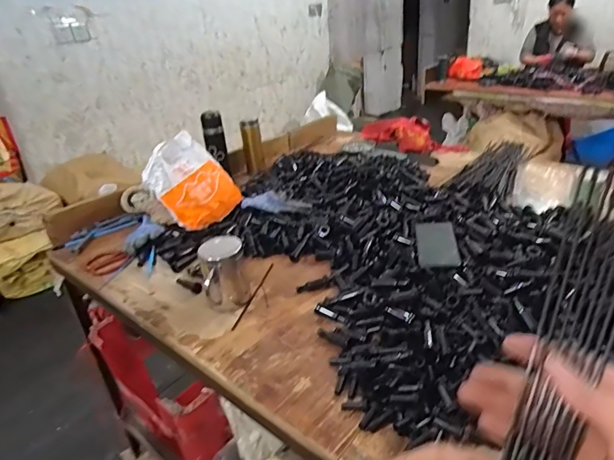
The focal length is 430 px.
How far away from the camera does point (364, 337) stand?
2.334 ft

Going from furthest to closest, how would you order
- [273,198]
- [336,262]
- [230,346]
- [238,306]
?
1. [273,198]
2. [336,262]
3. [238,306]
4. [230,346]

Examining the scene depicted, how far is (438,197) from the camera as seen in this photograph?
41.13 inches

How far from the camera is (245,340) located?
2.432 ft

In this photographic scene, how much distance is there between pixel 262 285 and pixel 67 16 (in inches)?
84.11

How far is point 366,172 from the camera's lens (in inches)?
45.18

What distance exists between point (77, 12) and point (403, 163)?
198.1cm

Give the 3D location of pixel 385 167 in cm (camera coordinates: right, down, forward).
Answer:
(22.3, -17.8, 120.4)

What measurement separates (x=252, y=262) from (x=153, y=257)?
0.770 ft

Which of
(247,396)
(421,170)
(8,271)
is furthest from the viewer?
(8,271)

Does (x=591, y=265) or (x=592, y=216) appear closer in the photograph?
(x=591, y=265)

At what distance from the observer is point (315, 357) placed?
27.33 inches

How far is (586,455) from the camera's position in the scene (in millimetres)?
259

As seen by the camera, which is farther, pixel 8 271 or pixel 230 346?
pixel 8 271

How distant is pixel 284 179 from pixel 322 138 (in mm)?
415

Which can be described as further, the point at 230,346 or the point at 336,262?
the point at 336,262

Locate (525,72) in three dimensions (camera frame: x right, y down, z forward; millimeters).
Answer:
(1221, -878, 2284)

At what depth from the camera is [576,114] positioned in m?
2.06

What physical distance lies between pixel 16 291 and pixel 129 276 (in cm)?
143.0

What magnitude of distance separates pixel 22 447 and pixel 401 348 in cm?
136.1

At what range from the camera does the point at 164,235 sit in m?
1.03

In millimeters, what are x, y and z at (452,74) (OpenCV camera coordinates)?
(864, -919, 2452)

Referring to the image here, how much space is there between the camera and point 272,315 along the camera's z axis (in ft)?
2.61
